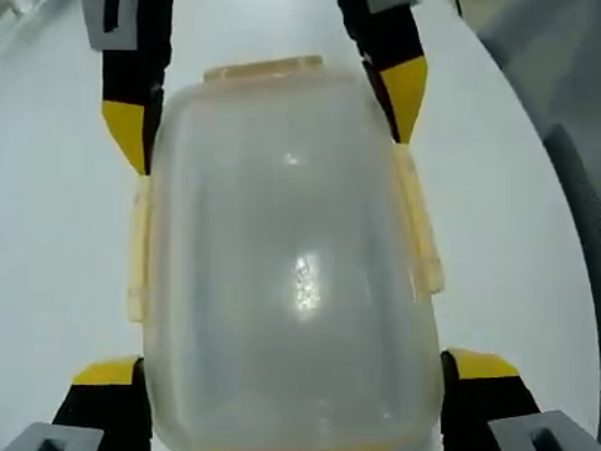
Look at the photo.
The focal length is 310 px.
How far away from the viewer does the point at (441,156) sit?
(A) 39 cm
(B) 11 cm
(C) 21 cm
C
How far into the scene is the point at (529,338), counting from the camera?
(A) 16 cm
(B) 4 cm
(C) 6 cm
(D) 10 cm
A
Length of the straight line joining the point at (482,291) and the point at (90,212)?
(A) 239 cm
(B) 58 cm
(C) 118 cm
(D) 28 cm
D
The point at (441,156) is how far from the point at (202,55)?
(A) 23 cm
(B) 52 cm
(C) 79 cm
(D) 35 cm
A
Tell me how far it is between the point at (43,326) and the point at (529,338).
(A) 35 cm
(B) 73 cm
A
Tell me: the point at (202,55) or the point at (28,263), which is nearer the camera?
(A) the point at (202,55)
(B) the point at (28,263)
B
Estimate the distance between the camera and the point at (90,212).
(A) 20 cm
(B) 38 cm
A
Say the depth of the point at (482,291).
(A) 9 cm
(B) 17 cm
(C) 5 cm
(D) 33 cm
B
